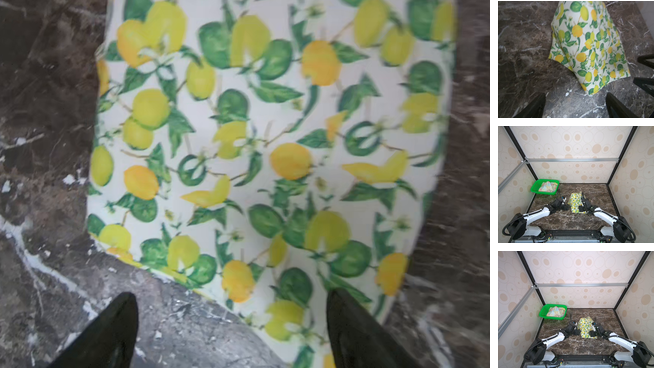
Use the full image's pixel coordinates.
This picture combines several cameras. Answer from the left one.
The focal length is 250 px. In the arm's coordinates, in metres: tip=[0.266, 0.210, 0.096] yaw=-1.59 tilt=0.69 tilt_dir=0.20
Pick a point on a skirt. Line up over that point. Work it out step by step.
Skirt: pixel (262, 130)
Where the gripper would land: (249, 267)
Error right in the image ≈ 0.012 m
Error up in the image ≈ 0.076 m
Image right, in the arm's axes = (cos(yaw), sin(yaw)) = (cos(-1.59), sin(-1.59)) = (-0.019, -1.000)
Image up, in the arm's axes = (-sin(yaw), cos(yaw)) = (1.000, -0.019)
Move = error right * image right + error up * image up = 0.012 * (-0.019, -1.000) + 0.076 * (1.000, -0.019) = (0.076, -0.013) m
New position = tip + move = (0.266, 0.210) + (0.076, -0.013) = (0.342, 0.197) m
Distance to move = sqrt(0.076^2 + (-0.013)^2) = 0.077 m
Lined up before the move (within 0.02 m)? 0.077 >= 0.02, so no
